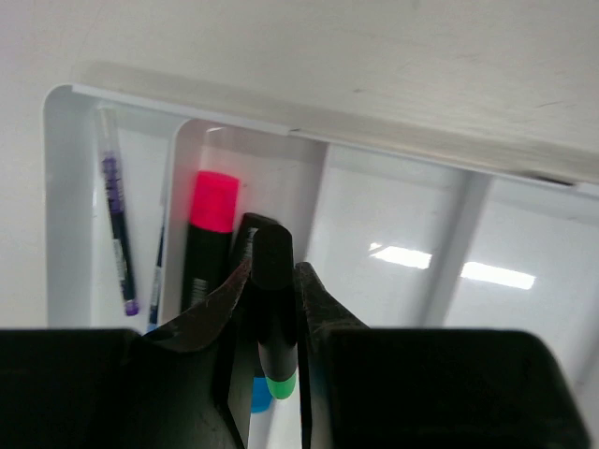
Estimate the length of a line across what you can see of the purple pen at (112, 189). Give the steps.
Real size ≈ 14.2 cm
Opposite edges: (103, 107), (128, 315)
Apparent size = sqrt((128 - 103)^2 + (315 - 107)^2) = 209 px
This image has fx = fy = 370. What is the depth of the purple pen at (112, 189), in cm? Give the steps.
Distance = focal length * real size / apparent size = 370 * 14.2 / 209 = 25.1 cm
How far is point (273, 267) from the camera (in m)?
0.106
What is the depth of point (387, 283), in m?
0.229
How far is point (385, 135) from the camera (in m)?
0.209
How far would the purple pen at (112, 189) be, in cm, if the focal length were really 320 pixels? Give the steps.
Distance = focal length * real size / apparent size = 320 * 14.2 / 209 = 21.7 cm
